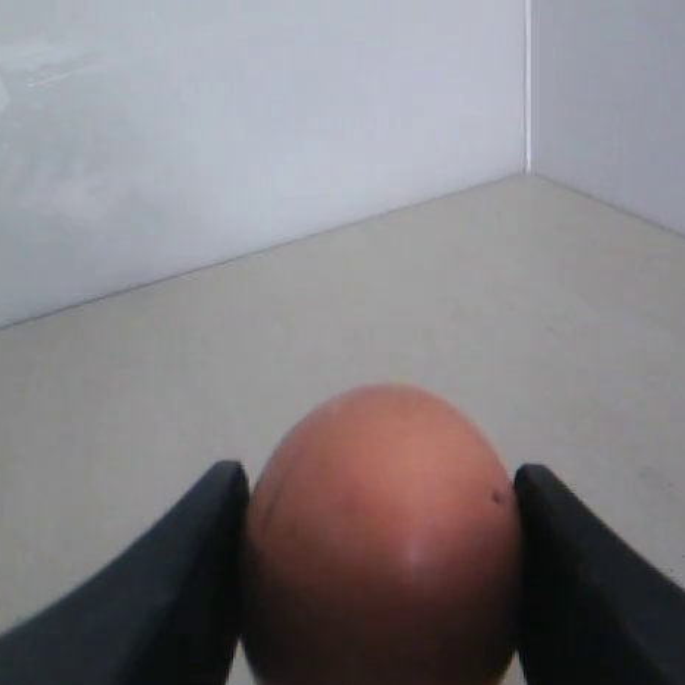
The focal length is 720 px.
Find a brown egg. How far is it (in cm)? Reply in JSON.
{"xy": [380, 563], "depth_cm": 8.6}
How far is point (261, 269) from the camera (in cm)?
59.2
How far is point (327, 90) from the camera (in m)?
0.57
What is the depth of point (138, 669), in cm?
6.7
